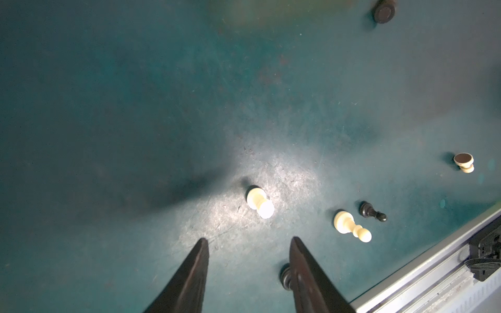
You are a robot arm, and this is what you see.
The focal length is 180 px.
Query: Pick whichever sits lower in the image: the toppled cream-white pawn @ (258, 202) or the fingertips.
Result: the fingertips
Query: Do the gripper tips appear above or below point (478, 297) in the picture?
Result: above
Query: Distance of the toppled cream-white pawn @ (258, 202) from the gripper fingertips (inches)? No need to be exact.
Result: 2
